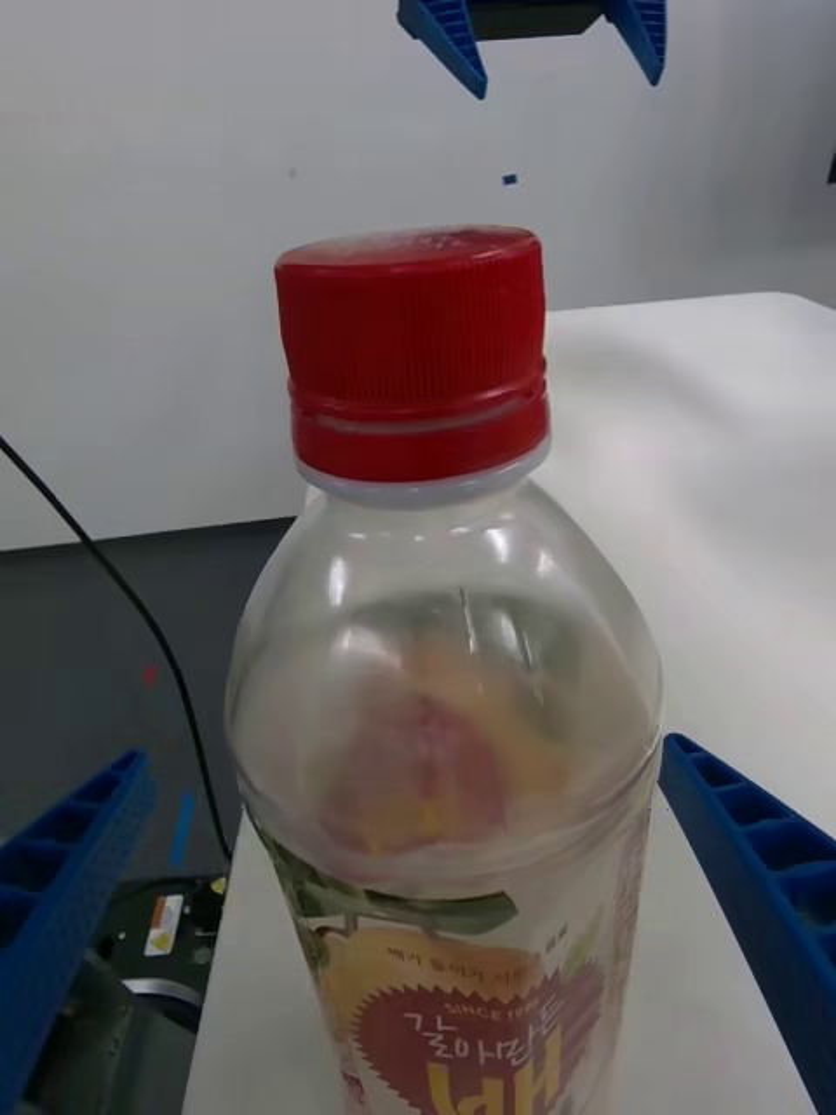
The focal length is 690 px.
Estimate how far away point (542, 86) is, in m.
1.484
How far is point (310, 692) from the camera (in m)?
0.084
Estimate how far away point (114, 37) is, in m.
1.395
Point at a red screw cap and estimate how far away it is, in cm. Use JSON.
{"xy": [415, 351], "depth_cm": 6.8}
